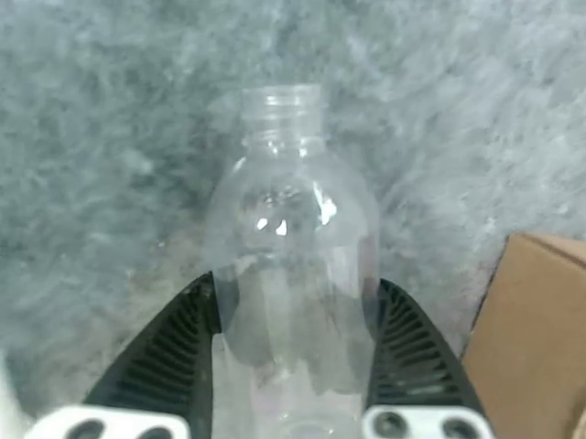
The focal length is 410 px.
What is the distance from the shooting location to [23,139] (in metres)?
0.107

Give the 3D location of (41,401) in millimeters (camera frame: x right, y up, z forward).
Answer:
(-81, -56, 128)

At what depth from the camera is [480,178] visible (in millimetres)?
131

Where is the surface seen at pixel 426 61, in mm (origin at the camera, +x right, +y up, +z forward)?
(35, 45, 116)

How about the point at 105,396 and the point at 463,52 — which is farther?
the point at 463,52

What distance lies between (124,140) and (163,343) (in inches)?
2.13

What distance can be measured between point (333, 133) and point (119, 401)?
0.273 ft

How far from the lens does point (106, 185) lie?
0.374ft

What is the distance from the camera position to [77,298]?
0.402 feet

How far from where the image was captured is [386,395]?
8.4 cm

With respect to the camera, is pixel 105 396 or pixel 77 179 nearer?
pixel 105 396

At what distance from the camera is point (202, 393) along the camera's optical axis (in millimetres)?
93

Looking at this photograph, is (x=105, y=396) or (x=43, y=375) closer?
(x=105, y=396)

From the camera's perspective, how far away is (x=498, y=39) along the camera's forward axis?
11.7 centimetres

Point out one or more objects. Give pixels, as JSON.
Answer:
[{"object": "box", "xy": [540, 338]}, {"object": "clear bottle", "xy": [290, 229]}]

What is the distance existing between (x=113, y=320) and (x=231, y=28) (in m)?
0.091

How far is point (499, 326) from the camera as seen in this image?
139 mm

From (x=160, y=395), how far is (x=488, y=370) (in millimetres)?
110
